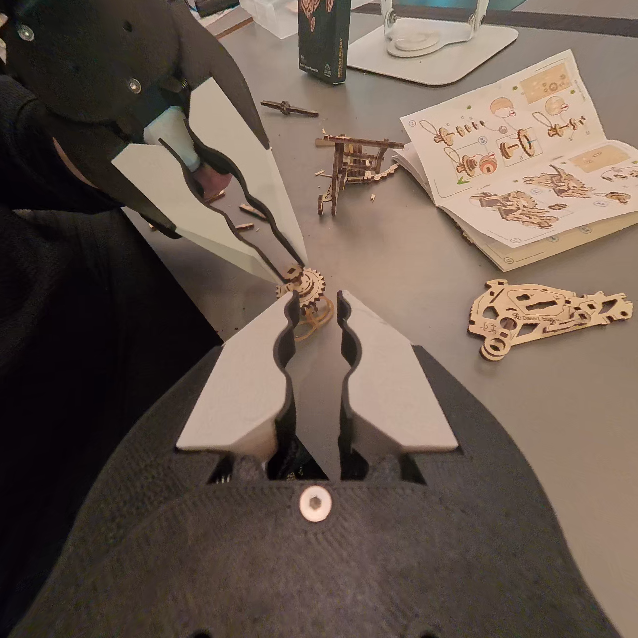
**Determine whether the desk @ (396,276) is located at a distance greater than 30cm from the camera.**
No

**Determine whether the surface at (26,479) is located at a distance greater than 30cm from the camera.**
No

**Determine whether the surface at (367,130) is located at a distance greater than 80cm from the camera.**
No

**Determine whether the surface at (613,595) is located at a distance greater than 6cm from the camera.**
Yes

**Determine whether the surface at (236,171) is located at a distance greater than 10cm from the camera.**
Yes

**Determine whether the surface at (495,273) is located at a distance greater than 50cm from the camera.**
No

